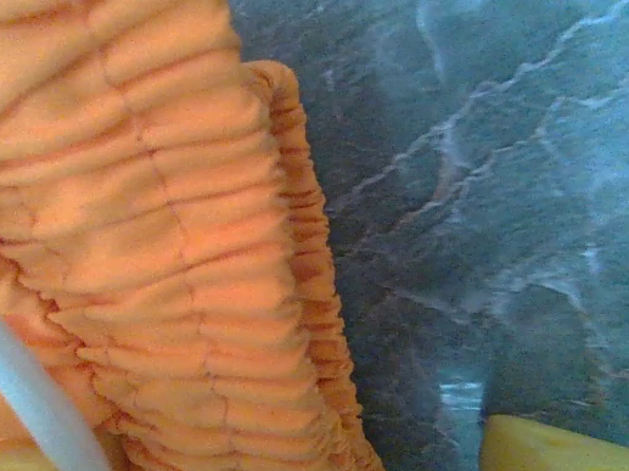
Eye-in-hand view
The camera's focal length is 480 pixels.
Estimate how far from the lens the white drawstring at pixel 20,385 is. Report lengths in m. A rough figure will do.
Roughly 0.07 m.
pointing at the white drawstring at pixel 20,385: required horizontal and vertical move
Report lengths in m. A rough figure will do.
That's 0.04 m to the left and 0.03 m up.
